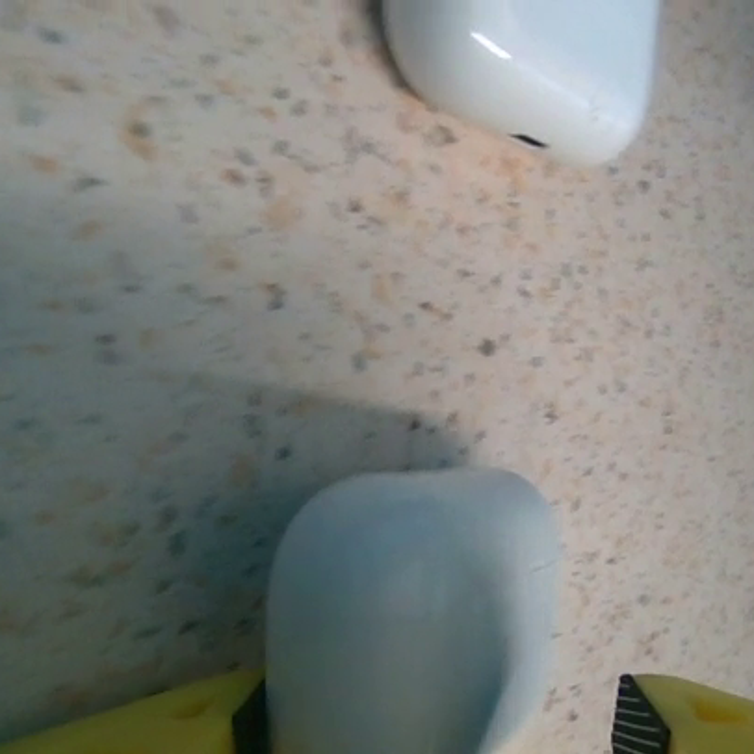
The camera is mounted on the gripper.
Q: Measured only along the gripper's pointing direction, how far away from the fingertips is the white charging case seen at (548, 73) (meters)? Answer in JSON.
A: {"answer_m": 0.055}
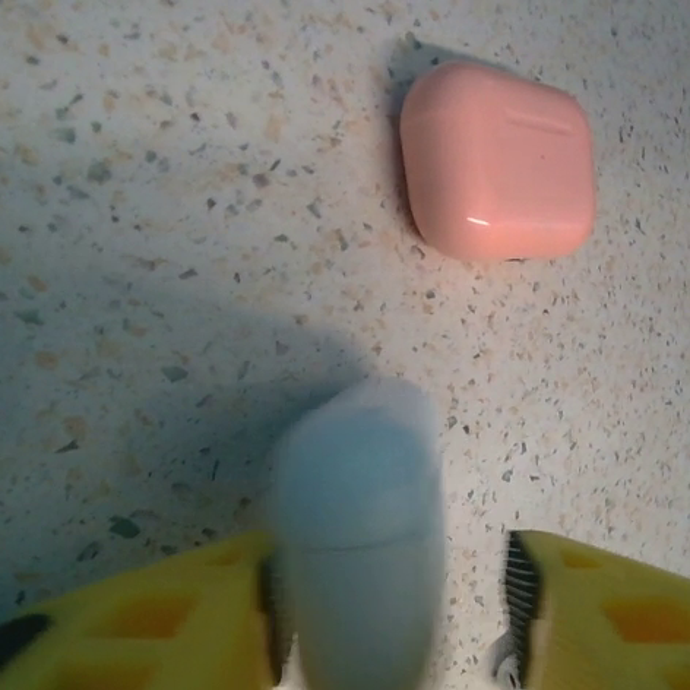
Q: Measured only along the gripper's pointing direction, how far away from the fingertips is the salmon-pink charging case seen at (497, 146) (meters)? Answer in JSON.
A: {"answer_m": 0.064}
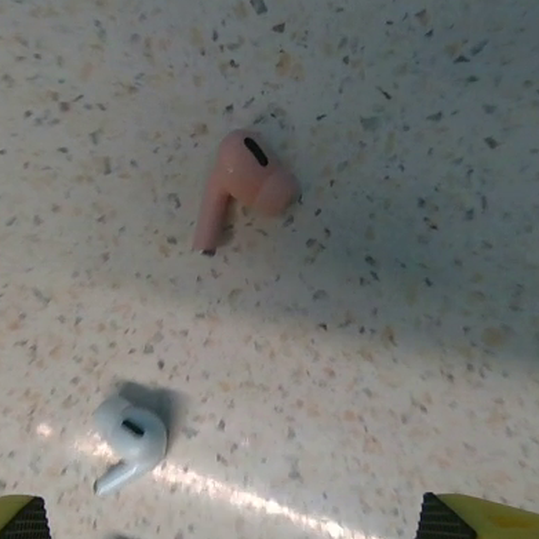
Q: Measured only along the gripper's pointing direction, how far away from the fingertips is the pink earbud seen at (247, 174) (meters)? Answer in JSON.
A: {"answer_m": 0.058}
